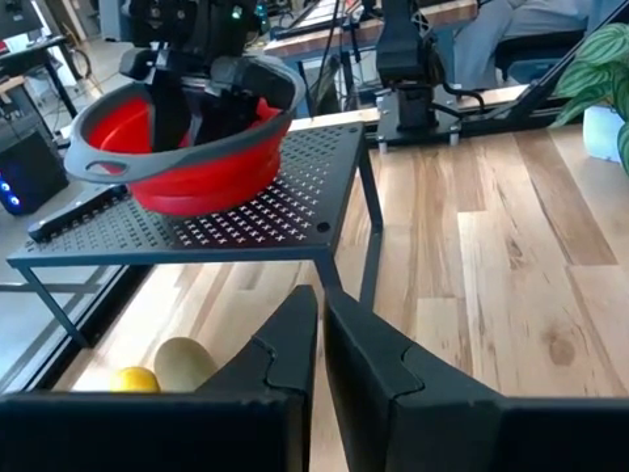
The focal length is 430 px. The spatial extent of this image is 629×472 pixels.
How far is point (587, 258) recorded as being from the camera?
18.85 inches

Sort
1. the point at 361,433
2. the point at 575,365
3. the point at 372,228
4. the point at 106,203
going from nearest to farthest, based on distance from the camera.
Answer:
the point at 361,433 < the point at 575,365 < the point at 106,203 < the point at 372,228

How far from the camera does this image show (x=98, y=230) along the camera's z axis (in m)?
0.406

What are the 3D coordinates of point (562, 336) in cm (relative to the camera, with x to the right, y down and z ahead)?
(22.8, 9.3, 40.7)

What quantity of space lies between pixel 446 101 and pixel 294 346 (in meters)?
0.810

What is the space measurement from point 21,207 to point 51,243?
3.352 meters

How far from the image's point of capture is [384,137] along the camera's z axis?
0.735m

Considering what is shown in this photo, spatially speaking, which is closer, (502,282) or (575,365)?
(575,365)

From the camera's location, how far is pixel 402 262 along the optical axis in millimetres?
529

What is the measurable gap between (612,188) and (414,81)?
29.9 centimetres

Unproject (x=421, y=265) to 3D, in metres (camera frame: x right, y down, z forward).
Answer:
(0.127, 0.035, 0.521)

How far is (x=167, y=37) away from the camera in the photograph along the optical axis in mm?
323

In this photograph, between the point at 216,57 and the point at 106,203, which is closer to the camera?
the point at 216,57

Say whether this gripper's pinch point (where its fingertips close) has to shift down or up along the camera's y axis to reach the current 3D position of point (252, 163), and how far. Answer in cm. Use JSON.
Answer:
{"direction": "up", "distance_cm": 8.0}

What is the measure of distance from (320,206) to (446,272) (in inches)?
8.51

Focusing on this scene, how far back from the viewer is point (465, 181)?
65.6 centimetres

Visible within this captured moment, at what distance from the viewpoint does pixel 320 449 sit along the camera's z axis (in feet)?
1.158

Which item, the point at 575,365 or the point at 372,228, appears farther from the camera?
the point at 372,228

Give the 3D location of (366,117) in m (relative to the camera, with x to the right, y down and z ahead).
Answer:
(0.098, -0.229, 0.829)

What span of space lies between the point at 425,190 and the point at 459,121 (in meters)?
0.163

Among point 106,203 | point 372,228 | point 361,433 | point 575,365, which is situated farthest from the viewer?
point 372,228

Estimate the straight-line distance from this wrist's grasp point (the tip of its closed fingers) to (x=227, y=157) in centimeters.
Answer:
24.1

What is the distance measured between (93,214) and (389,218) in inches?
15.18

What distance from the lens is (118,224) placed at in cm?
40.5

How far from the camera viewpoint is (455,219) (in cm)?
58.2

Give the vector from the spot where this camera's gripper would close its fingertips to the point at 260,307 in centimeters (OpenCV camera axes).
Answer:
(-6.7, 6.6, 39.4)

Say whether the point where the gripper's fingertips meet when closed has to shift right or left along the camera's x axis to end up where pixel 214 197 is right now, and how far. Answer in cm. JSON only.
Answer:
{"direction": "left", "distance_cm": 8.5}
